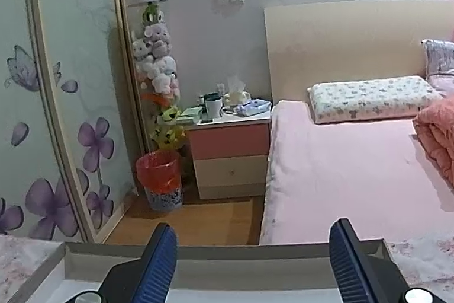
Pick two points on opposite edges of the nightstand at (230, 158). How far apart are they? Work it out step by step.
Actual span ~ 46.4 cm
Edges: (227, 114), (233, 196)
Span in the image = sqrt((233 - 227)**2 + (196 - 114)**2) = 82 px
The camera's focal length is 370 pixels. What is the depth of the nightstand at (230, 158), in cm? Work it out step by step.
Distance from the camera = focal length * actual span / span in the image = 370 * 46.4 / 82 = 209.4 cm
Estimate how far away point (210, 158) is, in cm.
197.5
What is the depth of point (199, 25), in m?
2.107
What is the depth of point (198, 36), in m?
2.127
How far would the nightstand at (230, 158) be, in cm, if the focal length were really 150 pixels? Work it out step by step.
Distance from the camera = focal length * actual span / span in the image = 150 * 46.4 / 82 = 84.9 cm
